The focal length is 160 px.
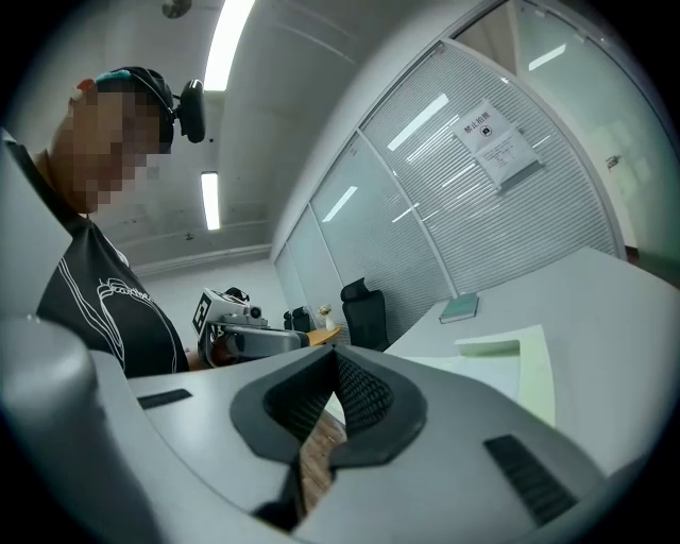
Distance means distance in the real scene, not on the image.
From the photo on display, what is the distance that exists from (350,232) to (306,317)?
1855 millimetres

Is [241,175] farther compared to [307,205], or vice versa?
[241,175]

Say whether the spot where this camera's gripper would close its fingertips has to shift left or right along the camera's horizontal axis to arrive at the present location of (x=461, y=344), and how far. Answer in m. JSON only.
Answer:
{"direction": "right", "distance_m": 0.351}

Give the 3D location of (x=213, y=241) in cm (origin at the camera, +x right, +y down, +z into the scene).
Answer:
(-301.6, -64.9, 327.6)

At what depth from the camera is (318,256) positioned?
7.154ft

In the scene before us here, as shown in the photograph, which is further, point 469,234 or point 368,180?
point 368,180

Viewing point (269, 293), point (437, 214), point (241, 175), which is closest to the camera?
point (437, 214)

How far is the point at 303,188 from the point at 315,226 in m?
0.614

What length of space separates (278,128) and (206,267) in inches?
129.89

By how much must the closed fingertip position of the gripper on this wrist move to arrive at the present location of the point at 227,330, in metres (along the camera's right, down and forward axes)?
(-0.131, 0.025, 0.064)

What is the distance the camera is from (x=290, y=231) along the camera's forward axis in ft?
8.837

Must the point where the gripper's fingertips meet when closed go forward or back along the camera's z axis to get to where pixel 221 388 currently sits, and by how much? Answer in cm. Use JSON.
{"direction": "back", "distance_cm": 5.4}

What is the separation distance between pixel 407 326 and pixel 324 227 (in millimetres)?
1436

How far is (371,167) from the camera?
124.8 centimetres

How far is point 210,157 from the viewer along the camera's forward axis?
73.83 inches

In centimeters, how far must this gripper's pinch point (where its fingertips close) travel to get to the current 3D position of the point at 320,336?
176.4

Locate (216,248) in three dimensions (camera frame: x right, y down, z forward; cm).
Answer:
(-303.5, -51.1, 342.5)

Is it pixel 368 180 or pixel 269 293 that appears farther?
pixel 269 293

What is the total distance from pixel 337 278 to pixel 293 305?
71.93 inches

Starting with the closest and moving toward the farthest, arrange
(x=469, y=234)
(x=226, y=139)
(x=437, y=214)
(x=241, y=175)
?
(x=469, y=234)
(x=437, y=214)
(x=226, y=139)
(x=241, y=175)

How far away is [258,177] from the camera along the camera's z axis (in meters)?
2.718

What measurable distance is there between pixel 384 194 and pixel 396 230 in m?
0.313

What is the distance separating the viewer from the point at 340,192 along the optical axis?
161.0cm

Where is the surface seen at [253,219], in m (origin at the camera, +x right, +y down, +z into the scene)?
(-2.132, -1.240, 3.679)

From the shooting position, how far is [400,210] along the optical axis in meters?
1.151

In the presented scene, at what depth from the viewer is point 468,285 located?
866mm

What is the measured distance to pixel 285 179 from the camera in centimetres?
252.3
